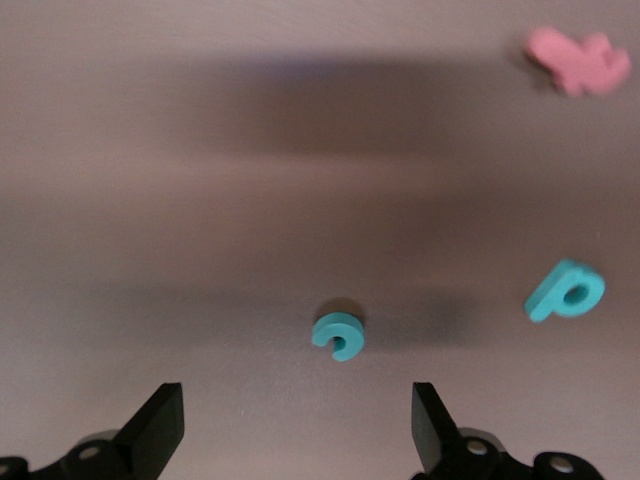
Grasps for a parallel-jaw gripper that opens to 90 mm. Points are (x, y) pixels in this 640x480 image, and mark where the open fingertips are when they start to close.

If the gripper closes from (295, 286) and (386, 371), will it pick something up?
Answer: Yes

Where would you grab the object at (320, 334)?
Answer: [[309, 356], [373, 309]]

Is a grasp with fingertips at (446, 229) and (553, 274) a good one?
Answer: No

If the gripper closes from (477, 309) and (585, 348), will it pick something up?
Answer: No

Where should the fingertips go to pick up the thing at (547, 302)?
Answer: [[511, 329], [618, 257]]

